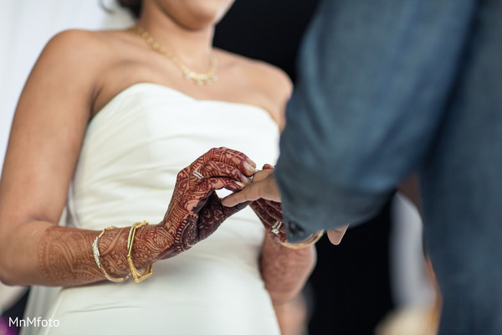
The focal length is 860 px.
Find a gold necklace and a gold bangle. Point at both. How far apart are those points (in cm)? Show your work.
Gold necklace: pixel (178, 62), depth ≈ 131.0 cm
Gold bangle: pixel (131, 266), depth ≈ 98.2 cm
Gap across the image ≈ 27.5 cm
Depth gap = 131.0 - 98.2 = 32.8 cm
Distance = √(gap across the image² + depth gap²) = √(27.5² + 32.8²) = 42.8 cm
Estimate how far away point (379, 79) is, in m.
0.643
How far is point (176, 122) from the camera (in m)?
1.162
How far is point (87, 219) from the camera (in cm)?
114.1
